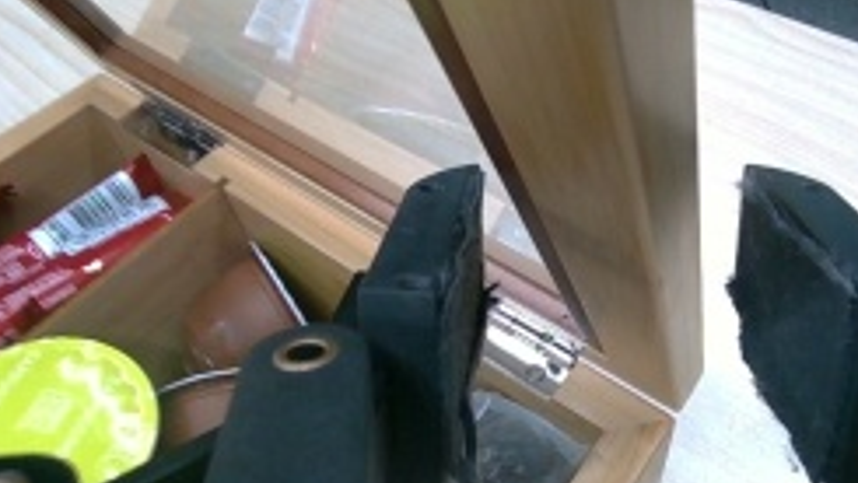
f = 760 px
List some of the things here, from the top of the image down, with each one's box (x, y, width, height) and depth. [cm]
brown coffee capsule: [186, 259, 115, 112], 22.2 cm
brown coffee capsule: [158, 368, 80, 80], 20.1 cm

